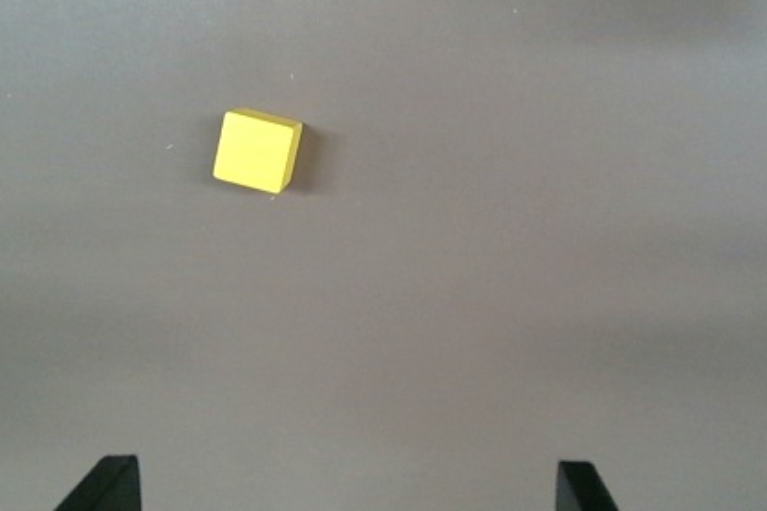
(1) Up or down, and how much, to bring the fingers in line with the yellow block in the wrist camera picture?
Solution: up 2.9 inches
(2) Would a move to the left bring the gripper in line with the yellow block? True or false?
Solution: true
